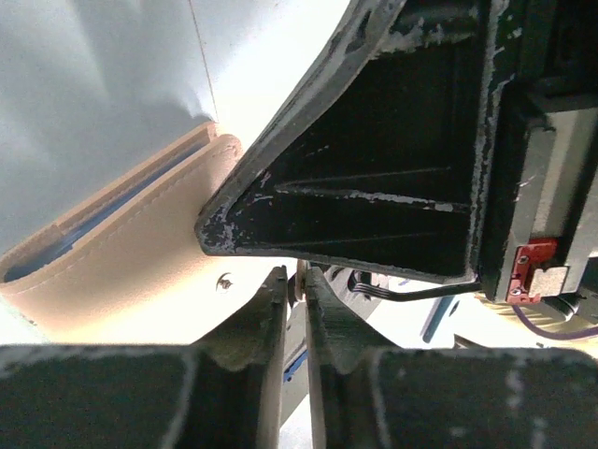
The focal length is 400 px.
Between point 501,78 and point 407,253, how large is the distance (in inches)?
2.04

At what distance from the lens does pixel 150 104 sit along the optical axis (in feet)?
0.369

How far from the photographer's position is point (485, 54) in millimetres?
68

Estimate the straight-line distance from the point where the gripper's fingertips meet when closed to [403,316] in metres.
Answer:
0.350

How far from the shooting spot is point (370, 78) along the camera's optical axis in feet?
0.278

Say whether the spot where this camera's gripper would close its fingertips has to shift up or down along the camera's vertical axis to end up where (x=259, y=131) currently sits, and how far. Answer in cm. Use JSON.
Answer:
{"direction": "up", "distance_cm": 5.4}

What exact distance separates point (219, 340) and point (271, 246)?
45 mm

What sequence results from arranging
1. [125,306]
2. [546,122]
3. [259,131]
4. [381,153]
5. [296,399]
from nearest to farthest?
[546,122], [381,153], [125,306], [259,131], [296,399]

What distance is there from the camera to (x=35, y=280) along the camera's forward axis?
0.311 feet

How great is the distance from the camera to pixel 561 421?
30 millimetres

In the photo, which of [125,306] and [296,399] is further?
[296,399]

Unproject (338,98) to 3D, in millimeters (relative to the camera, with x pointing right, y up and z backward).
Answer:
(8, 26, -83)

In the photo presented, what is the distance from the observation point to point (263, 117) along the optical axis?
5.89 inches

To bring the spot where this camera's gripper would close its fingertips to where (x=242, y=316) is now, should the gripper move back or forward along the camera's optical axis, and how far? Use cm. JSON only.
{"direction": "back", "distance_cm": 5.3}

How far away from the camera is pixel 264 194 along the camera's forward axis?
0.110m

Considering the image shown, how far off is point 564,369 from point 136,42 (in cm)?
11.1

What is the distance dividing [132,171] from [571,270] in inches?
4.47

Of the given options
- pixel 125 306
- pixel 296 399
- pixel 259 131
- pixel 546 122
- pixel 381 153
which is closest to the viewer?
pixel 546 122

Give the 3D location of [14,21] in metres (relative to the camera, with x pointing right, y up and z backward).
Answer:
(-0.058, 0.041, -0.081)

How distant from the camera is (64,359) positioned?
3.3 cm

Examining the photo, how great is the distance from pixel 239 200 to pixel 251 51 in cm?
5.4

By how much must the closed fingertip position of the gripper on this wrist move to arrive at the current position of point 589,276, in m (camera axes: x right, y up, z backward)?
(0.177, -0.012, -0.092)

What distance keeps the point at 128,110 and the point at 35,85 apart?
0.076ft

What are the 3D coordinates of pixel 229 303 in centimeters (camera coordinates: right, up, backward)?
(-2.9, -3.2, -16.5)

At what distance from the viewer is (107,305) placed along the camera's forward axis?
11.6 centimetres

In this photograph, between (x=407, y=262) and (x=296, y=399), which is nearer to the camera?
(x=407, y=262)
